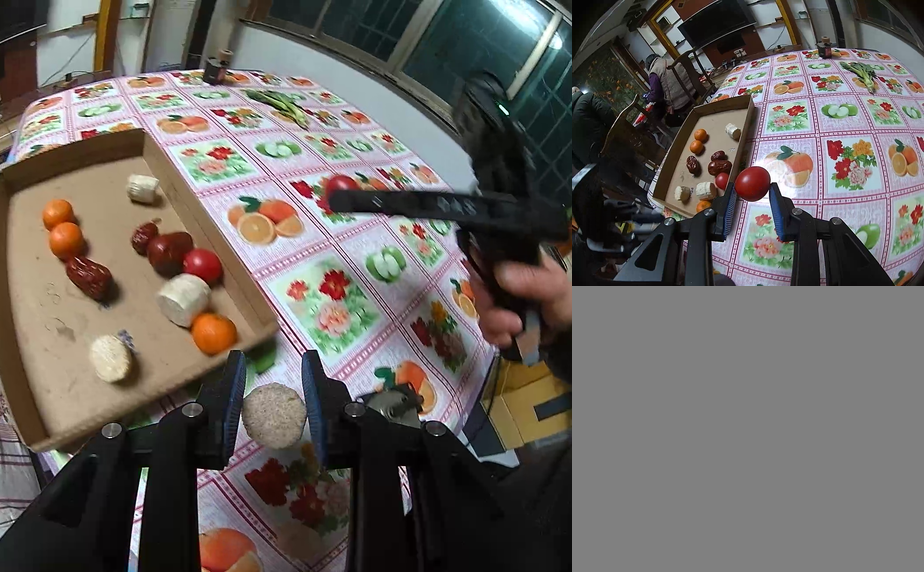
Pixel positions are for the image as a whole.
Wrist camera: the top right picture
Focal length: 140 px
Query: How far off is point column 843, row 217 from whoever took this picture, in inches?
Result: Approximately 5.7 inches.
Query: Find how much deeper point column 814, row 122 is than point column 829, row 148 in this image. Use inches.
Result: Approximately 1.6 inches.
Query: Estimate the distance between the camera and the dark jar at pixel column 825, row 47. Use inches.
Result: Approximately 13.4 inches.
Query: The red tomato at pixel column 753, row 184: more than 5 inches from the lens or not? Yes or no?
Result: No.
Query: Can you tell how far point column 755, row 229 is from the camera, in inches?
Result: Approximately 7.4 inches.
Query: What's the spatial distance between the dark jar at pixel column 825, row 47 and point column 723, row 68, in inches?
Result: Approximately 87.4 inches.
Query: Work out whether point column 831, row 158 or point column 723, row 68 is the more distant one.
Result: Point column 723, row 68.
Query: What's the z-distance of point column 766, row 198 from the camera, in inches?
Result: Approximately 8.3 inches.
